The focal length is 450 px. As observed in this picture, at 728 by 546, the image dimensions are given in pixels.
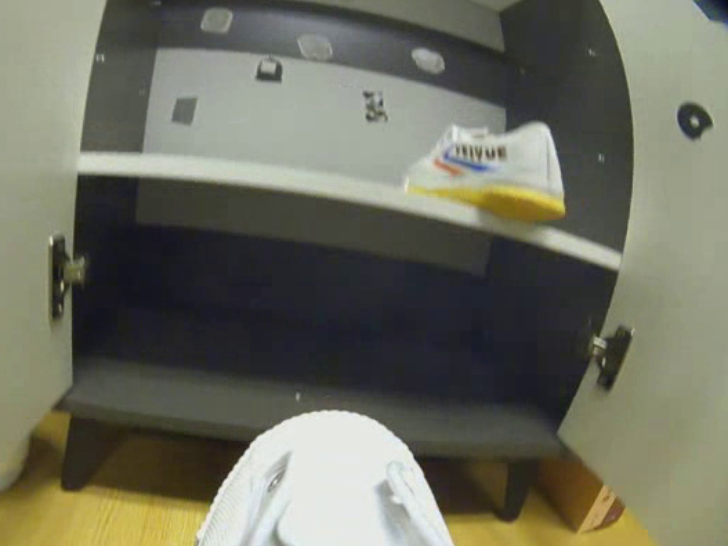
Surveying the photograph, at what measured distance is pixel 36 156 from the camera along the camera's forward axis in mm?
198

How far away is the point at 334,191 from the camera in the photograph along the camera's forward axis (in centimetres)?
31.4

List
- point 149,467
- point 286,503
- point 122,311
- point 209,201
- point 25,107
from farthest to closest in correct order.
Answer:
point 209,201 > point 122,311 > point 149,467 > point 25,107 > point 286,503

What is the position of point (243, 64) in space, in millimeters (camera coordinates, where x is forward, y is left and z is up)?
(529, 130, 327)

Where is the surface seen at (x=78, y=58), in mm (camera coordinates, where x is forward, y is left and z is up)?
(229, 173, 183)

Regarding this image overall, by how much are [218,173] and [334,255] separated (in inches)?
12.62

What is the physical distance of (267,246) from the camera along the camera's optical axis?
57.5 centimetres

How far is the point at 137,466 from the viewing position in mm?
350

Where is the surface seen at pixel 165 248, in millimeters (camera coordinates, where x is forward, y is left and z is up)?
(539, 257, 43)

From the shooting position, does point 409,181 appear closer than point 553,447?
No

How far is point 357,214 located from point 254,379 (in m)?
0.311

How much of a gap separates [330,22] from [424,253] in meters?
0.393

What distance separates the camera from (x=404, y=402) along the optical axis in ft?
1.289

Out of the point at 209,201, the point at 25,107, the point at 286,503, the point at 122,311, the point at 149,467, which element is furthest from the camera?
the point at 209,201

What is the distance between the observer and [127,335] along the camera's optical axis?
0.401 meters

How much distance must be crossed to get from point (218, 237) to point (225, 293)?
88 mm

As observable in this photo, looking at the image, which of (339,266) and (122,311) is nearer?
(122,311)

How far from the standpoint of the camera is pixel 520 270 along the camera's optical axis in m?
0.570

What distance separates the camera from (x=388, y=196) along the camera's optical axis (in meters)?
0.320

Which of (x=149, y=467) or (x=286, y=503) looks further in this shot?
(x=149, y=467)

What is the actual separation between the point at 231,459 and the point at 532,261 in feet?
1.472

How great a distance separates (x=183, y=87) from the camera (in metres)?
0.515

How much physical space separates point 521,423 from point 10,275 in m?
0.448
